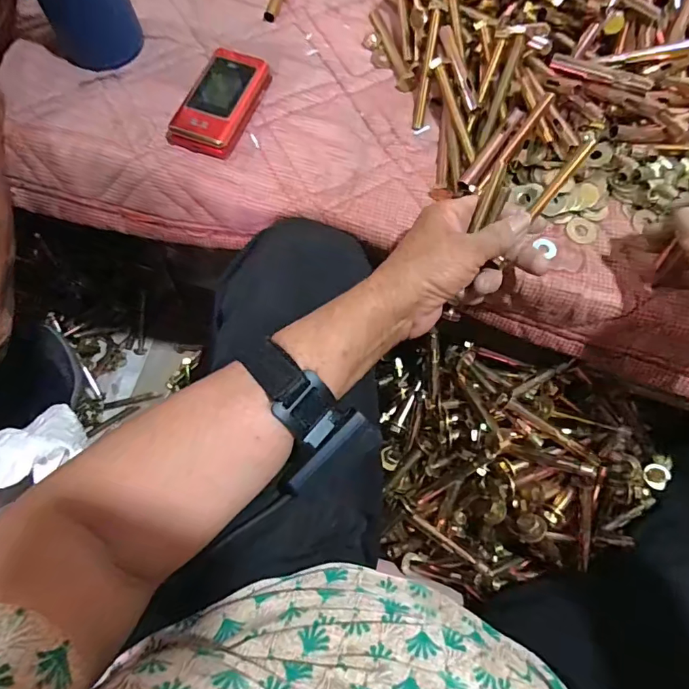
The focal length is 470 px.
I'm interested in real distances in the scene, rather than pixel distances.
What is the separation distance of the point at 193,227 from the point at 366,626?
35.6cm

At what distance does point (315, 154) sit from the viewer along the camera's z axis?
0.412m

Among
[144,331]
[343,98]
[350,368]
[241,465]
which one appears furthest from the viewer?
[144,331]

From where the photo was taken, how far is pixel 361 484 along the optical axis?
42.1 centimetres

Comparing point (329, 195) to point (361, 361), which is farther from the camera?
point (329, 195)

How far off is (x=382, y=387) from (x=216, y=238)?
258 millimetres

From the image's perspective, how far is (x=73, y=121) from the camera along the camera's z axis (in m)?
0.426

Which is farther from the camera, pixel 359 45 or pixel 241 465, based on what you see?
pixel 359 45

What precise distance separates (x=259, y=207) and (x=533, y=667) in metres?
0.423

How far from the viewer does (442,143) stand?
0.418m

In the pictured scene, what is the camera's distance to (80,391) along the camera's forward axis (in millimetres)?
805

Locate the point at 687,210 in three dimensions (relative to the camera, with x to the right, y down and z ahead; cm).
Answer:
(22.9, -8.9, 31.3)

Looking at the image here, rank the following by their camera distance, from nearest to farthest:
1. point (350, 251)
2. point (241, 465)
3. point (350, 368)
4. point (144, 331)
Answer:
point (241, 465)
point (350, 368)
point (350, 251)
point (144, 331)

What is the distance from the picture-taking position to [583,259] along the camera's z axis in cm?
38.0

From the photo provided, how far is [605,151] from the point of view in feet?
1.298

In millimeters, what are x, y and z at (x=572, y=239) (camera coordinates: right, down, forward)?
(188, -87, 387)

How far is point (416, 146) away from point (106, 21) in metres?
0.303

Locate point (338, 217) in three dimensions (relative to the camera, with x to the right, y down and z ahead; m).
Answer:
(-0.005, -0.106, 0.391)

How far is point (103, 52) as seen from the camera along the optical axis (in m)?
0.438

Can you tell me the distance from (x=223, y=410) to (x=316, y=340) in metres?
0.071

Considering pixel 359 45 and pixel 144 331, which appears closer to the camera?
pixel 359 45

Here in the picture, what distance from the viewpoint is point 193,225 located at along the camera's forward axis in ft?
1.441

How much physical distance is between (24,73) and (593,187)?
536mm
